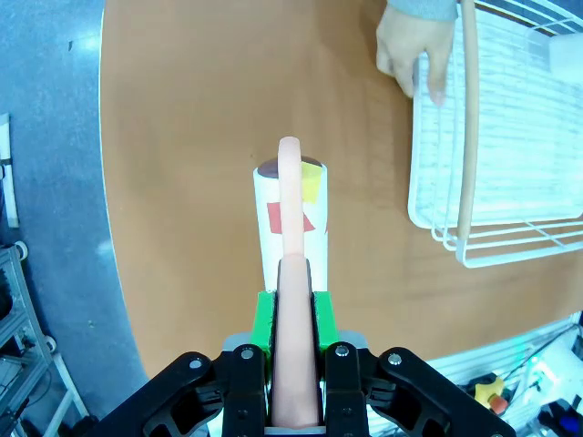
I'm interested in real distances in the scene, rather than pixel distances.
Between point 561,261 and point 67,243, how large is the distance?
5.221ft

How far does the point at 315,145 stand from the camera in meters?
0.397

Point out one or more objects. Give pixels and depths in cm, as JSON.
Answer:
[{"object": "table", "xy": [200, 137], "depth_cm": 37.7}]

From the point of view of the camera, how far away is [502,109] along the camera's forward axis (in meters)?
0.414

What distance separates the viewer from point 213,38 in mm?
349

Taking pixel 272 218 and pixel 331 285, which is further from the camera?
pixel 331 285

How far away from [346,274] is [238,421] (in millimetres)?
376

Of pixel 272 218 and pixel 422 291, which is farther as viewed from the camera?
pixel 422 291

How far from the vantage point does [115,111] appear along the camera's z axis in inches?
13.93

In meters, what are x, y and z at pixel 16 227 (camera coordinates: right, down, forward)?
(-1.192, 0.016, 1.085)

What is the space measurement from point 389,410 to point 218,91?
1.210 ft

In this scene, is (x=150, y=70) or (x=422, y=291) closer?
(x=150, y=70)

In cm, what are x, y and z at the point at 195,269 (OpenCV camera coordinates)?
(-12.4, 6.1, 41.5)

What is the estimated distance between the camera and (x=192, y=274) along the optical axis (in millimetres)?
416

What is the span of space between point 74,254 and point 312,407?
54.94 inches

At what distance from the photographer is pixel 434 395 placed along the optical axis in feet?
0.272

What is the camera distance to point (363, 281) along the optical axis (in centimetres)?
44.8

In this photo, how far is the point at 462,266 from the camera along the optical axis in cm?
46.4
